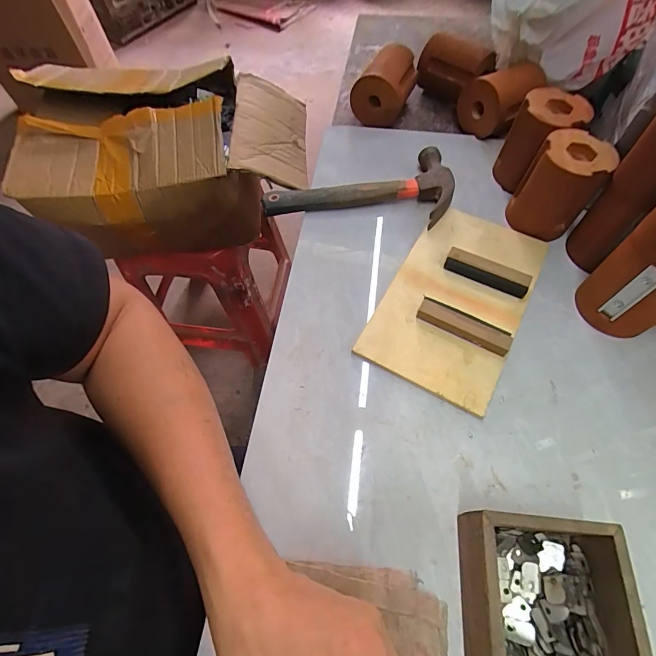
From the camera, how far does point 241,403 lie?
1.185 meters

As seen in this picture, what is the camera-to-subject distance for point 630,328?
40.6 centimetres

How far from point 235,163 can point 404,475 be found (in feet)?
1.820

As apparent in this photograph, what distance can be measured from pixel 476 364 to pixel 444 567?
186 millimetres

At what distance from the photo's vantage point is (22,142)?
690 millimetres

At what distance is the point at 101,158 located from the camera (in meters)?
0.677

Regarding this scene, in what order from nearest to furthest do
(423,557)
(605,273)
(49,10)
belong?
(423,557), (605,273), (49,10)

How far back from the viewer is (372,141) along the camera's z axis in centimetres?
57.0

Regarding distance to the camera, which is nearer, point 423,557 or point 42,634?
point 42,634

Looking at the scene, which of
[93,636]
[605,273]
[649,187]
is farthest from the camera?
[605,273]

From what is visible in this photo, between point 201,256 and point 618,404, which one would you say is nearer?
point 618,404

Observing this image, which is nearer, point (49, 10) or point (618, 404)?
point (618, 404)

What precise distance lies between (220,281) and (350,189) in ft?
1.513

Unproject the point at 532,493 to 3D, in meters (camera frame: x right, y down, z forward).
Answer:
(0.183, 0.149, 0.342)

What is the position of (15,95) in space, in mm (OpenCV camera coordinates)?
(-1570, -1168, 1914)

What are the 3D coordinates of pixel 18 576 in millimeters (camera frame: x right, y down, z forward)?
(-135, 109, 167)

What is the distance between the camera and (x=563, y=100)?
1.510 feet

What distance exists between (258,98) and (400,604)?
0.823 meters

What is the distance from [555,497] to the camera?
34.0 centimetres

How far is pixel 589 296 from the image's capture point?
1.367 ft

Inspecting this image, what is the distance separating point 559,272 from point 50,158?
0.836 metres

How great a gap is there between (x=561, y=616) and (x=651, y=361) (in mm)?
276

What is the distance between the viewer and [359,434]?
1.207 ft
